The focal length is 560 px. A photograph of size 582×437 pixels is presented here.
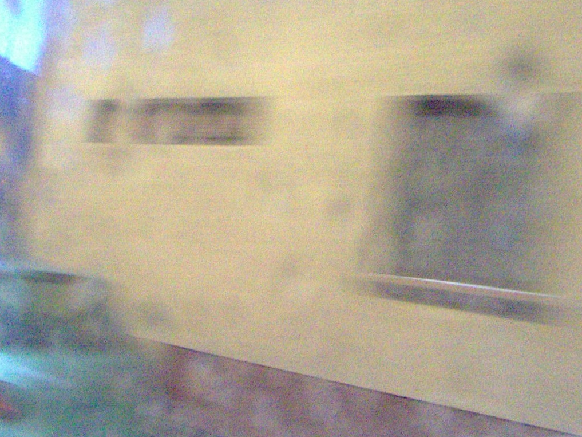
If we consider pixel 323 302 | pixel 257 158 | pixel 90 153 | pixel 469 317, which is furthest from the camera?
pixel 90 153

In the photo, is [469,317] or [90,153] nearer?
[469,317]

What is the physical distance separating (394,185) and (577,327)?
5.53ft

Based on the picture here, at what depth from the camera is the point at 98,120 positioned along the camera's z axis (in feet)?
20.2

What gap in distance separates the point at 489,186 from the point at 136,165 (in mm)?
3337

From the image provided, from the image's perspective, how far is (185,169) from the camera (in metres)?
5.58

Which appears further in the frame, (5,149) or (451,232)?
(5,149)

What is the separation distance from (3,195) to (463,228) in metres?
10.9

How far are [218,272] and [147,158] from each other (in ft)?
4.71

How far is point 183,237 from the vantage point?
546 centimetres

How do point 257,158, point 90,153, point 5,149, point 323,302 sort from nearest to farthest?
point 323,302, point 257,158, point 90,153, point 5,149

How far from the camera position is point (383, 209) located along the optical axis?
4.86 metres

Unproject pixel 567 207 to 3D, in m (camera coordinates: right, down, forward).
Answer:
(1.98, -0.06, 4.42)

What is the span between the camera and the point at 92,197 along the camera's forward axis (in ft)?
19.4

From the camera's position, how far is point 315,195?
5089 mm

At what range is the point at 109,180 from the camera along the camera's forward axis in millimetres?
5918

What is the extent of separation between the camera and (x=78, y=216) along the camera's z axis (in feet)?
19.6

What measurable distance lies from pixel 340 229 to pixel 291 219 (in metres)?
0.45

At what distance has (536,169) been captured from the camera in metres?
4.72

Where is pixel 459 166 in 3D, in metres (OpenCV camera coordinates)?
(1.36, -0.39, 4.92)

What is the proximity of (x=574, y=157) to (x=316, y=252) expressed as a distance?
201 cm

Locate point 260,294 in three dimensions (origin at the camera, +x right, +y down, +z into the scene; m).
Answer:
(-0.28, 0.67, 5.14)

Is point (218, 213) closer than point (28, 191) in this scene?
Yes
